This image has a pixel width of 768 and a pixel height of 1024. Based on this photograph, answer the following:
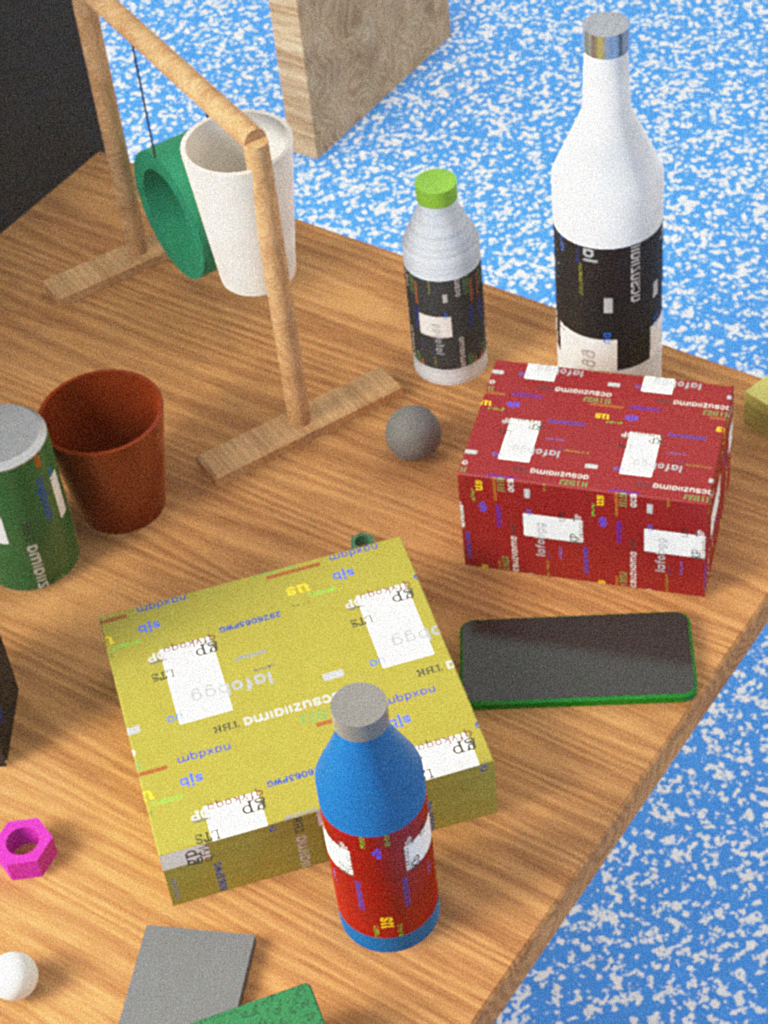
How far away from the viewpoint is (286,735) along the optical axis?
1220mm

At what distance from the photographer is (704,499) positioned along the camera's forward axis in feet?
4.20

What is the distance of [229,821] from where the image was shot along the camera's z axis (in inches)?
46.40

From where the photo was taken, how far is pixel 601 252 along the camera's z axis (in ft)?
4.49

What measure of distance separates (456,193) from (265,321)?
23.3 cm

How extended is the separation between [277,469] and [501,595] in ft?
0.68

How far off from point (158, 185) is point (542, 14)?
1960 millimetres

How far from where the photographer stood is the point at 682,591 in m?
1.34

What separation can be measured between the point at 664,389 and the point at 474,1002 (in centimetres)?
44.1

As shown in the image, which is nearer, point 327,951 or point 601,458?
point 327,951

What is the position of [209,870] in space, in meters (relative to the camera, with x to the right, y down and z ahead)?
(-0.103, 0.211, 1.189)

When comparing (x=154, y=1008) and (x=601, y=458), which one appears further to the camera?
(x=601, y=458)

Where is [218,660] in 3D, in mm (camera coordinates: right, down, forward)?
(-104, 93, 1267)

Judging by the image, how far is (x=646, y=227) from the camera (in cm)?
136.4

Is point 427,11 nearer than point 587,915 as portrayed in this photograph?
No

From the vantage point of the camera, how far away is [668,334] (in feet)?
9.11

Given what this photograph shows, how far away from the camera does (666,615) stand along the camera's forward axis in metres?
1.32

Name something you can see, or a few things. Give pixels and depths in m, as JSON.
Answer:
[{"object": "ball", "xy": [413, 433], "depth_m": 1.425}, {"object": "cup", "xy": [237, 197], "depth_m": 1.328}]
